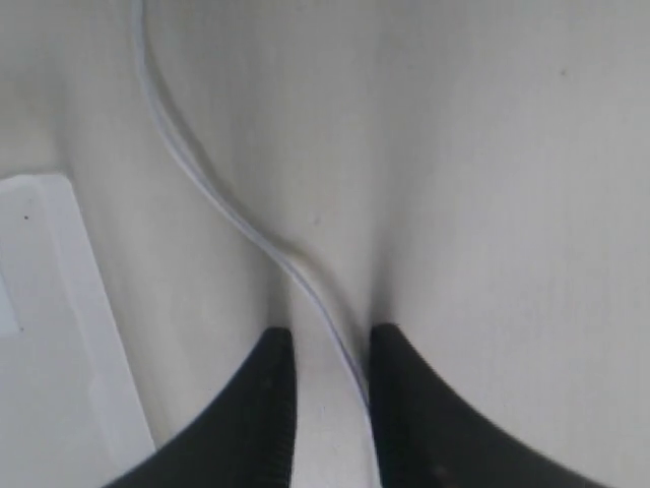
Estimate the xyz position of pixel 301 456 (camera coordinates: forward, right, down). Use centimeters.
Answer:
(13.4, -0.6, 6.1)

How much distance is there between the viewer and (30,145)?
117 millimetres

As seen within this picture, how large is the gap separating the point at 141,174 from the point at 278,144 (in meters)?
0.033

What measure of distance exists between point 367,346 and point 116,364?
0.208 feet

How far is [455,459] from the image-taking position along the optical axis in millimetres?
66

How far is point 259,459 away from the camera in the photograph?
7.4 cm

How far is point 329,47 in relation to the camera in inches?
4.52

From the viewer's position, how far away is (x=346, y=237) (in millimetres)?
125

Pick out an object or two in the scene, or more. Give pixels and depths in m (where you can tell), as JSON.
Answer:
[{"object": "cable", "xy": [224, 203]}, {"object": "case", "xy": [51, 337], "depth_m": 0.124}]

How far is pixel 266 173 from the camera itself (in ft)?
0.399

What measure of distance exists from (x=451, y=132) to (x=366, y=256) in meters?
0.036

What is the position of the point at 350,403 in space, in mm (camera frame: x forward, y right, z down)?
(132, 7, 47)

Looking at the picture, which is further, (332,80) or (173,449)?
(332,80)

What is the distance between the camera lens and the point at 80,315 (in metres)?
0.124

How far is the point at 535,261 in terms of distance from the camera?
12.8cm

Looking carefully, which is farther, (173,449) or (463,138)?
(463,138)
